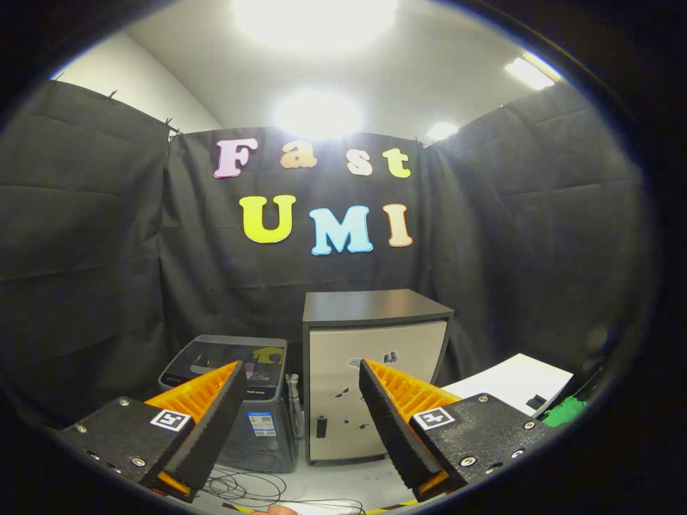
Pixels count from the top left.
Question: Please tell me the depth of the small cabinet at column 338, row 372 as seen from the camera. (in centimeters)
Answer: roughly 44.8 cm

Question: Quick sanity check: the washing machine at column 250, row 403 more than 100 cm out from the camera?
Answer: no

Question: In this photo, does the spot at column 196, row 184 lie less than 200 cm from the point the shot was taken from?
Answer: yes

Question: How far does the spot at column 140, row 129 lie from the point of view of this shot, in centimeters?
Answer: roughly 65.3 cm

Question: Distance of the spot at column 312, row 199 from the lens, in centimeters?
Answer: roughly 133.9 cm

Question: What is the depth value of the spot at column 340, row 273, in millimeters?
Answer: roughly 1322 mm

